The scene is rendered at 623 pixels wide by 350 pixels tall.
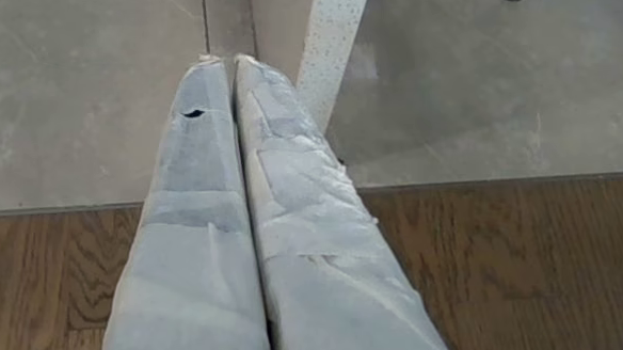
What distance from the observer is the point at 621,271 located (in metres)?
0.818

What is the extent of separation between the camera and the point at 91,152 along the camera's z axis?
0.779 metres

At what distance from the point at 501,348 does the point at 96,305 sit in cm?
41.1

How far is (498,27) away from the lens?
94.5 cm

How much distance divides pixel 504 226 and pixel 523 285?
0.065m

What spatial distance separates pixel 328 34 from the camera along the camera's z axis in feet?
1.846

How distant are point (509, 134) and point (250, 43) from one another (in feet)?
1.067

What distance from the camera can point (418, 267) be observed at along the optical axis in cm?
78.7

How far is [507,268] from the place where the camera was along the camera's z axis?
2.628ft

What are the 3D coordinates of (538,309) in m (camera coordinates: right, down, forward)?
(0.223, 0.136, 0.786)

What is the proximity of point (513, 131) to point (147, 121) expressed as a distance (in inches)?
16.90

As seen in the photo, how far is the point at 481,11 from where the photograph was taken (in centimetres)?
95.3

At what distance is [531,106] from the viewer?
35.31 inches

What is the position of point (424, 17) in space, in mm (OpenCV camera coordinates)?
(140, -205, 937)

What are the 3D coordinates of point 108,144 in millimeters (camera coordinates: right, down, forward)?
(-238, -34, 786)

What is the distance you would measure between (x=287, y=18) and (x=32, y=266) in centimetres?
37.1

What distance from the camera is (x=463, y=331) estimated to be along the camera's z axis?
764mm

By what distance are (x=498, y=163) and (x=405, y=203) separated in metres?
0.122
